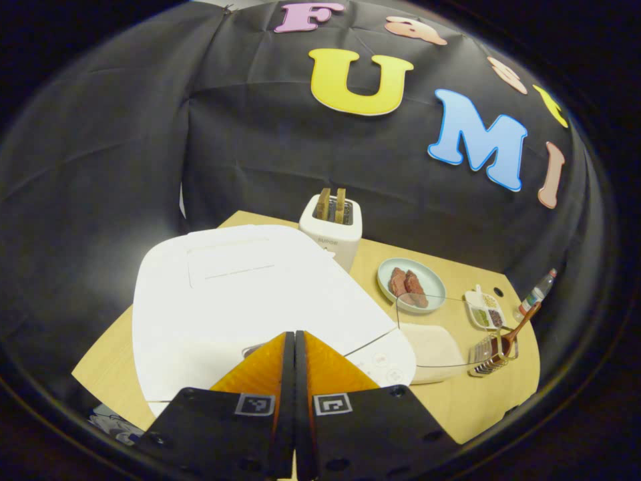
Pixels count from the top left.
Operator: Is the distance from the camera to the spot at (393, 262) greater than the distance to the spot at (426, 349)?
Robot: Yes
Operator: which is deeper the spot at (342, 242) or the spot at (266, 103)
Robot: The spot at (266, 103)
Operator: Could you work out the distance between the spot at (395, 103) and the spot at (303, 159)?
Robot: Roughly 14.5 inches
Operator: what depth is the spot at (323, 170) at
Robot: Roughly 25.7 inches
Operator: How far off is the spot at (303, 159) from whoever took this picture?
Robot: Roughly 25.4 inches
